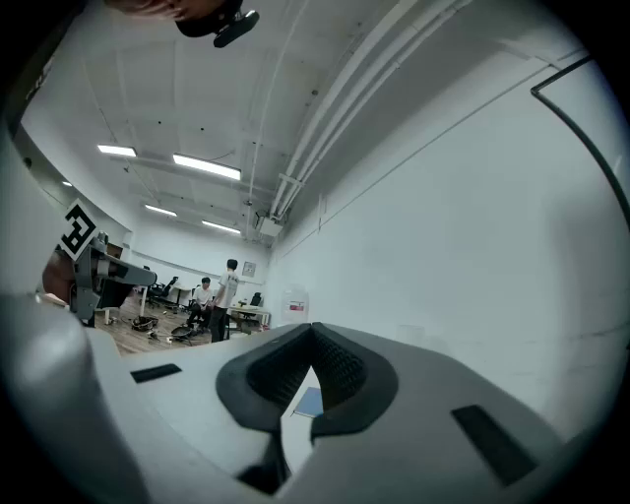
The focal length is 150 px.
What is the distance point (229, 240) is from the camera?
562.5 centimetres

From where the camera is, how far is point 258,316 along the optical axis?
5.13 meters

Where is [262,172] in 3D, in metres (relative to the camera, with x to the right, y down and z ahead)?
(-1.139, -1.695, 3.000)

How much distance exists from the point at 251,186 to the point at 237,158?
2.787 ft

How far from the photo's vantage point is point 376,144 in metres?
1.22

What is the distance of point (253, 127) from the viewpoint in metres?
1.99

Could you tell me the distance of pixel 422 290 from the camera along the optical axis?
60.5 centimetres

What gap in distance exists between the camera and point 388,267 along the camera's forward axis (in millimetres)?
838

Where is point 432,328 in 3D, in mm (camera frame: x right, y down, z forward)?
(529, 354, 505)

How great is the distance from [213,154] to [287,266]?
9.576ft

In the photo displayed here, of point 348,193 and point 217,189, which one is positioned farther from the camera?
point 217,189

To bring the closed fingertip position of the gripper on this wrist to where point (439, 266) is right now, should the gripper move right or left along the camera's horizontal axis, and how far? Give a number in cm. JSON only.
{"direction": "right", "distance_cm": 58.6}

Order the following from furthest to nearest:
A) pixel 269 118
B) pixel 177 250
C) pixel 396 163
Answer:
pixel 177 250 → pixel 269 118 → pixel 396 163

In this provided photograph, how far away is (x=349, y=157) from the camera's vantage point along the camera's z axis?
1.69 metres

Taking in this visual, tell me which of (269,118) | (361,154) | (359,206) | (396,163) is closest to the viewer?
(396,163)

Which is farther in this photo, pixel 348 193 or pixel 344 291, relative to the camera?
pixel 348 193

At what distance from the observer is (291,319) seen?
1.62 m

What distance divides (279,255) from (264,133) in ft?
10.18

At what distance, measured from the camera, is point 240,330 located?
2.89m

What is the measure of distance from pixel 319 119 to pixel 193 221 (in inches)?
234.13

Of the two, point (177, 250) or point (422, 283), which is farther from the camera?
point (177, 250)

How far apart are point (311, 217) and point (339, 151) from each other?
1.15 m

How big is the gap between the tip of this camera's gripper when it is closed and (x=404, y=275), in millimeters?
800

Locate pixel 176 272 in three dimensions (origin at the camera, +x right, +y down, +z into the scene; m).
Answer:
(-5.309, 0.913, 4.510)

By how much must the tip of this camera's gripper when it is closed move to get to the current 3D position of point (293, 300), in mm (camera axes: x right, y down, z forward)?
(-224, 560, 1576)

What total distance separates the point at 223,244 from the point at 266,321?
3.75m

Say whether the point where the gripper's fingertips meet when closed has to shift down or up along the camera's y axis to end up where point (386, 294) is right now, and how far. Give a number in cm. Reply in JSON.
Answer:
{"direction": "down", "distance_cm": 21.9}
